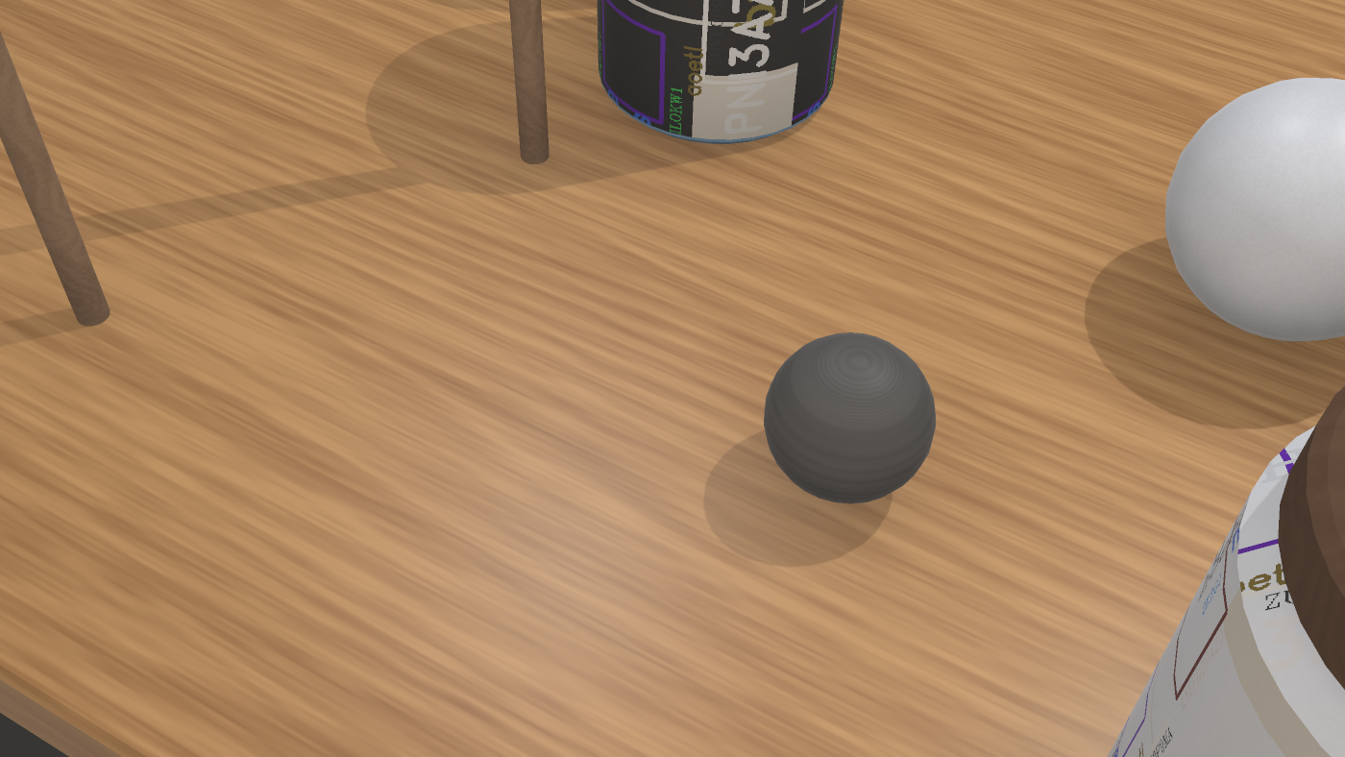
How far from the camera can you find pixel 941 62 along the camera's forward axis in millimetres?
458

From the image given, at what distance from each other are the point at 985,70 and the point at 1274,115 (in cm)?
12.7

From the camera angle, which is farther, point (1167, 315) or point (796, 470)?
point (1167, 315)

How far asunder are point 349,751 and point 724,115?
212 mm

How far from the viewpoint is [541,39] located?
0.39 m

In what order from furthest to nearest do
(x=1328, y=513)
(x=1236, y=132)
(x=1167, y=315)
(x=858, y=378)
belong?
(x=1167, y=315) > (x=1236, y=132) > (x=858, y=378) > (x=1328, y=513)

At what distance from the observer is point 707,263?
39.4 cm

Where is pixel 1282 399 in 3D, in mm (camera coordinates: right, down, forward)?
(157, 5, 365)

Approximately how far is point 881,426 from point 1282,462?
0.360ft

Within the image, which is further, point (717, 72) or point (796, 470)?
point (717, 72)

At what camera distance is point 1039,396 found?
14.34 inches

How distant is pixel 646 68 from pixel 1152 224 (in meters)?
0.15

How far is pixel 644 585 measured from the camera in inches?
12.74

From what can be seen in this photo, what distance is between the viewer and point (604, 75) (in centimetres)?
43.4

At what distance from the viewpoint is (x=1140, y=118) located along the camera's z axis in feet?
1.45

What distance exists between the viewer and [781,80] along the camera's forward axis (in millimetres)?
411

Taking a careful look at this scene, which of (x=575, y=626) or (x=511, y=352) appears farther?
(x=511, y=352)

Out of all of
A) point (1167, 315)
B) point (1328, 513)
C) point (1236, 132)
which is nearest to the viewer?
point (1328, 513)

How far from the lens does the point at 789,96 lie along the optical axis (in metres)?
0.42

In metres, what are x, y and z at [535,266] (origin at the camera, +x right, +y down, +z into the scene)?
(-0.038, -0.031, 0.392)

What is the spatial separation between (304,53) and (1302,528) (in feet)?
1.17

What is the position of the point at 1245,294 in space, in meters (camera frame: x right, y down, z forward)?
(0.141, -0.021, 0.349)
